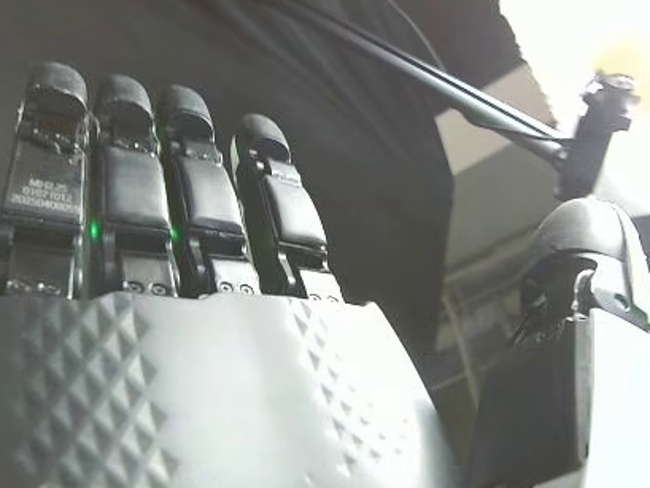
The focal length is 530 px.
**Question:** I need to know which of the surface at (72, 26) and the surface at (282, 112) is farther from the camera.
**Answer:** the surface at (282, 112)

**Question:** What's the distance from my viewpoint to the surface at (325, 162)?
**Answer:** approx. 0.778 metres

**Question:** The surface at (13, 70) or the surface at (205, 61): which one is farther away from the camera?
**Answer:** the surface at (205, 61)

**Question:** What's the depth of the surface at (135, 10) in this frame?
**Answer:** approx. 0.573 metres

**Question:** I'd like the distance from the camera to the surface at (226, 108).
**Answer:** approx. 0.660 metres

